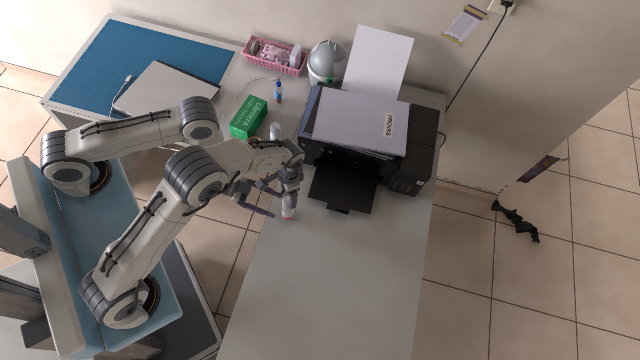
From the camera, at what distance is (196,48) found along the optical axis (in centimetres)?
164.1

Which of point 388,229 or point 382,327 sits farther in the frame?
point 388,229

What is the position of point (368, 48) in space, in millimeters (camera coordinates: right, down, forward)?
(177, -480, 1404)

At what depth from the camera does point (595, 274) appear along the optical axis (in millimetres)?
2131

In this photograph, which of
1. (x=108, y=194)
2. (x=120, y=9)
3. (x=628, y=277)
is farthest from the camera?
(x=628, y=277)

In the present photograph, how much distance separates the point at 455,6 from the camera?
1296 millimetres

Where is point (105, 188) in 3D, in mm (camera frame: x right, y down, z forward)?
(-570, 23, 1023)

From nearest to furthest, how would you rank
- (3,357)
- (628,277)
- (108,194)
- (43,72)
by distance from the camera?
1. (108,194)
2. (3,357)
3. (628,277)
4. (43,72)

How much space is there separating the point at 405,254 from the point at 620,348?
5.013 feet

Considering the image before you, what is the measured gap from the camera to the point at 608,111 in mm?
2677

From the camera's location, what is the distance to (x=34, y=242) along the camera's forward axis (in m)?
0.81

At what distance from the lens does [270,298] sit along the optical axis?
47.65 inches

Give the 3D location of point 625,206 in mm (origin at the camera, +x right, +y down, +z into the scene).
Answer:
(1861, 161, 2343)

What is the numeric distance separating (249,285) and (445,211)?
1.39 metres

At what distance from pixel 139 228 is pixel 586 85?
1.57 m

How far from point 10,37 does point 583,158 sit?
349.2 centimetres

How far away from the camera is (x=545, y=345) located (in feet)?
6.36

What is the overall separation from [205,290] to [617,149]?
2.71 meters

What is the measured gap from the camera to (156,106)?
146.4 centimetres

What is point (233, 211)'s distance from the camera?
6.964ft

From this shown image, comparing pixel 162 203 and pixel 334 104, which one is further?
pixel 334 104

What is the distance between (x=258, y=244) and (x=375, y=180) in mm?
475

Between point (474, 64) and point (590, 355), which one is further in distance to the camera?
point (590, 355)
